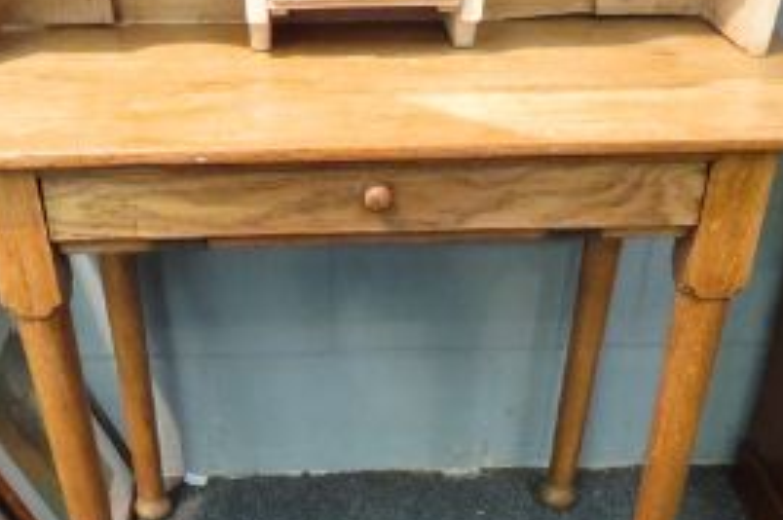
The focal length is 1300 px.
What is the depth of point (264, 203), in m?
1.312
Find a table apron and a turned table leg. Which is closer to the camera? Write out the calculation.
Table apron: at (375, 200), depth ≈ 130.2 cm
Turned table leg: at (59, 395), depth ≈ 146.5 cm
Compare the depths: 130.2 < 146.5
Answer: table apron
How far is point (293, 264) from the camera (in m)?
1.900
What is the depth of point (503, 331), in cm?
199.6
